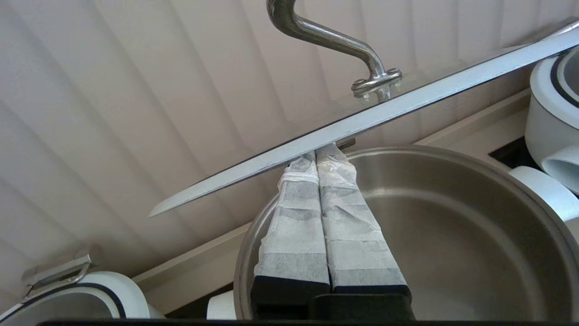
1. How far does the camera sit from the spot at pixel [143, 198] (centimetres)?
46.0 centimetres
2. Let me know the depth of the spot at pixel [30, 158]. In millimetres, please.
383 millimetres
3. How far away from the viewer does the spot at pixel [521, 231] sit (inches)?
11.4 inches
